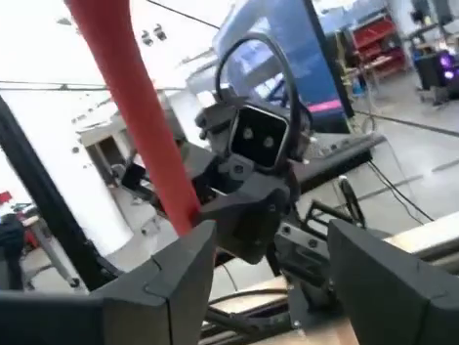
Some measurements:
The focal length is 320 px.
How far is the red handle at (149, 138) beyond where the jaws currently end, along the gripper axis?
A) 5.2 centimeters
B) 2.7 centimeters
A
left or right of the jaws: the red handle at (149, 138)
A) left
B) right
A
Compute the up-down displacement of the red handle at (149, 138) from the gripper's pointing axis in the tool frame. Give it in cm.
Up: 2.0 centimeters
